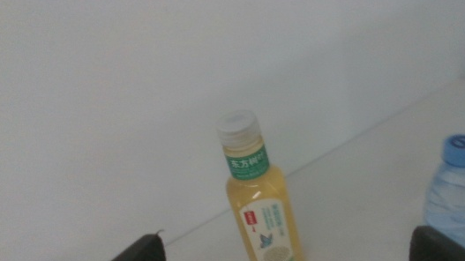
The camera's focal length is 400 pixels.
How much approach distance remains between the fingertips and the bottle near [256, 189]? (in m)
0.243 metres
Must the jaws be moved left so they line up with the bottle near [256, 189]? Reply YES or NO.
YES
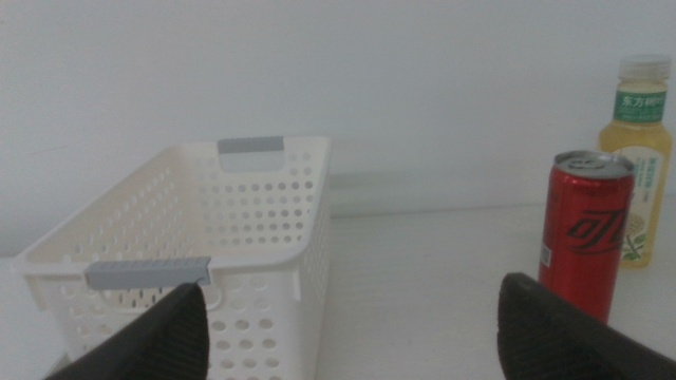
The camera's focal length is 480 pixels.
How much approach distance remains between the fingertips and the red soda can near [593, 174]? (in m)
0.212 metres
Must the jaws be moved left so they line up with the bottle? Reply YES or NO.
NO
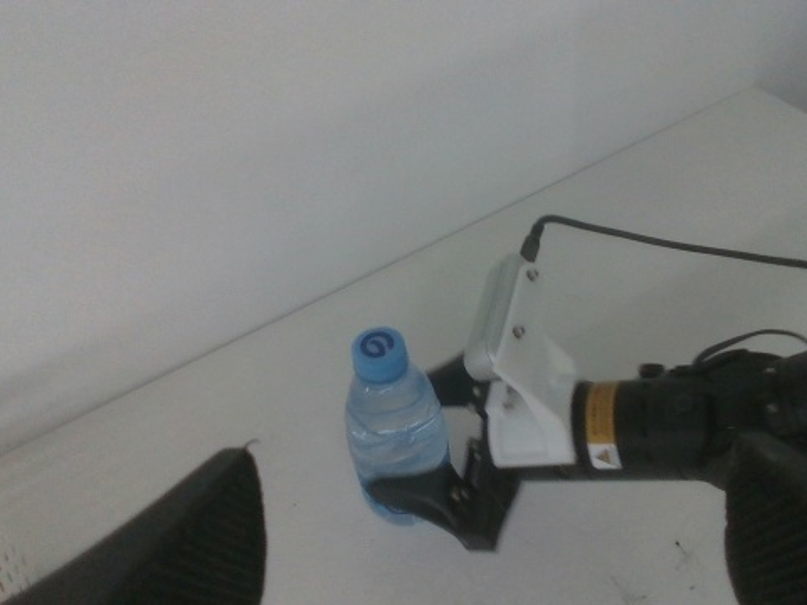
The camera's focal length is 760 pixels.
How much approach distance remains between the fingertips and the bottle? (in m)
0.288 metres
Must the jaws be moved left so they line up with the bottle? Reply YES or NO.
YES
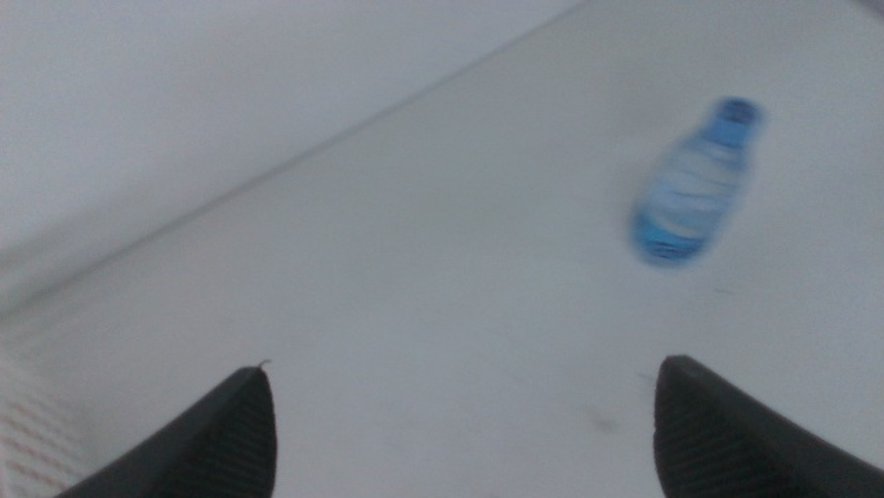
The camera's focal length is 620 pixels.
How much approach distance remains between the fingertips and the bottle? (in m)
0.325 metres
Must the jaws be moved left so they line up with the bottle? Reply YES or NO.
NO
